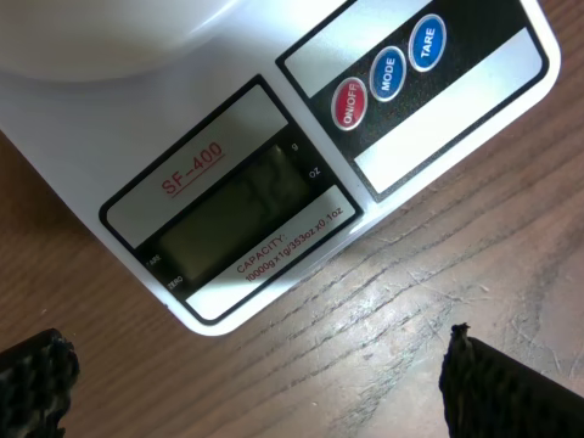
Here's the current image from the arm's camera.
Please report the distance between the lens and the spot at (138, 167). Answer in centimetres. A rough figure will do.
approximately 12 cm
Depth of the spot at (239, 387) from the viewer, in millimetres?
approximately 162 mm
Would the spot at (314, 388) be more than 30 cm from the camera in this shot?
no
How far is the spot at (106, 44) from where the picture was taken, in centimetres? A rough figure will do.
approximately 11 cm
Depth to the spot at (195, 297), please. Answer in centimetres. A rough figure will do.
approximately 13 cm
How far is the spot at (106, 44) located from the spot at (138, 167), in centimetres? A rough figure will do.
approximately 4 cm
